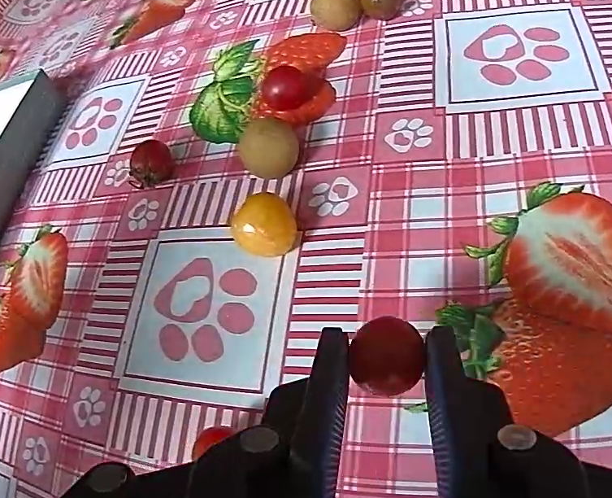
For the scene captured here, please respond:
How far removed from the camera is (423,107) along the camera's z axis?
0.201 meters

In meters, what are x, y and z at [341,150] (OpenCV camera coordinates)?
(0.014, -0.041, 0.205)

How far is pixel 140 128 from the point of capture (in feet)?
0.887

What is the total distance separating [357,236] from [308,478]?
0.119 m

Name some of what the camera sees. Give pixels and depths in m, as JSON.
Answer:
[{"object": "red cherry tomato", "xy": [387, 356], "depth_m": 0.116}]

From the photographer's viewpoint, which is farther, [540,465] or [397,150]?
[397,150]

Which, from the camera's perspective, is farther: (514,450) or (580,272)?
(580,272)

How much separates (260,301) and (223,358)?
2.5 centimetres

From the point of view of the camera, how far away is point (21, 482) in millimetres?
183

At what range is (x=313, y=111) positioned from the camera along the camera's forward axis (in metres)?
0.224

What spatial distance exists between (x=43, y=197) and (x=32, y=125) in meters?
0.062

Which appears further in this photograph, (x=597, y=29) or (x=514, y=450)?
(x=597, y=29)

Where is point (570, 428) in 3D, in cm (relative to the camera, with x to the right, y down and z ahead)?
(7.3, 5.3, 12.2)

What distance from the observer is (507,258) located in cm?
15.6

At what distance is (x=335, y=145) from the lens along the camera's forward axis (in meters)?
0.208

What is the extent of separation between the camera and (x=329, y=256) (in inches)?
7.17

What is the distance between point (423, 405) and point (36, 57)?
46.4 cm

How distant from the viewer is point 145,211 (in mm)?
233
